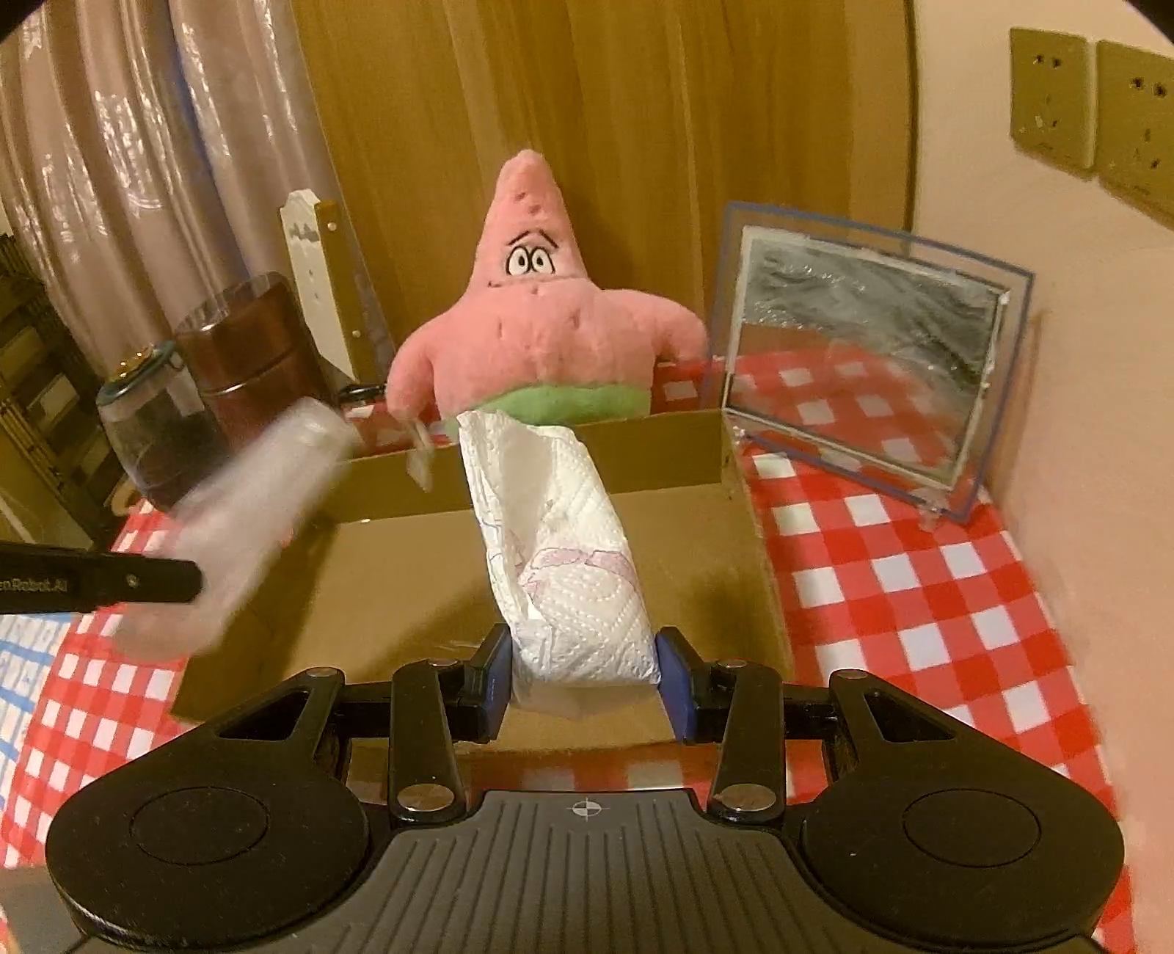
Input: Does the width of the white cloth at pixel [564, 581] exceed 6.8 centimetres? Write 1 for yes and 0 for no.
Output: 0
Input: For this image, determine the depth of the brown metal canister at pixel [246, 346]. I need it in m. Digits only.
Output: 0.346
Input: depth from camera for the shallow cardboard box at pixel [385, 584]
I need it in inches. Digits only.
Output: 14.4
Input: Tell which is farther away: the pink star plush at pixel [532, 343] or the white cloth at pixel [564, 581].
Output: pink star plush
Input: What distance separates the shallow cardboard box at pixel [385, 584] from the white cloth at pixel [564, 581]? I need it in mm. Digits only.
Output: 250
